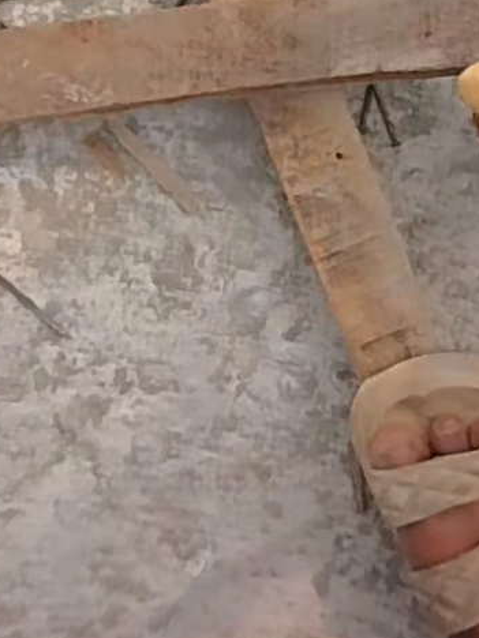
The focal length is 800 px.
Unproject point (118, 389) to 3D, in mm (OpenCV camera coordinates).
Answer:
(-76, 41, 542)

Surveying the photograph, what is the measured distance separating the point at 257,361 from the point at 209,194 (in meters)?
0.113

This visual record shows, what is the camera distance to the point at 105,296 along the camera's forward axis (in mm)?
533

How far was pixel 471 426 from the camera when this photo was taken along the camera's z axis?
1.535 ft

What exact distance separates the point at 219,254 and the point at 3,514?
21.4 cm

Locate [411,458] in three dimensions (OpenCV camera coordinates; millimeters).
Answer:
(97, 76, 461)

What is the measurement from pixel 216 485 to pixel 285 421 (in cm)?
6.2

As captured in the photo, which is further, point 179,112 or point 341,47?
point 179,112

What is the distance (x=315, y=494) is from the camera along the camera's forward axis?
54.8 centimetres

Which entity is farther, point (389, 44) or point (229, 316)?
point (229, 316)

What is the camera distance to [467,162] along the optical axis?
503 millimetres

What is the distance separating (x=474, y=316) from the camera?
51.8cm

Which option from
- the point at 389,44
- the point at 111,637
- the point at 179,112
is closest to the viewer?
the point at 389,44

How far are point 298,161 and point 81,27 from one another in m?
0.148

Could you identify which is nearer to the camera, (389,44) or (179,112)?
(389,44)

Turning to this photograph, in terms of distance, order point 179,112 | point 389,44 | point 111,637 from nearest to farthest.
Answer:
point 389,44, point 179,112, point 111,637

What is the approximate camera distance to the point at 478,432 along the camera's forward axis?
0.467 meters

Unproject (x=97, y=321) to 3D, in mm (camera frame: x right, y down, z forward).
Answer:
(-90, -2, 535)

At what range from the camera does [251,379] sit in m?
0.537

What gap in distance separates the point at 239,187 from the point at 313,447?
0.176 metres

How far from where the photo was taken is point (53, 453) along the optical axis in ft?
1.814

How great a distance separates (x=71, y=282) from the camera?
20.97 inches

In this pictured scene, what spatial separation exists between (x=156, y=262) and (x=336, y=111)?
15.4 cm
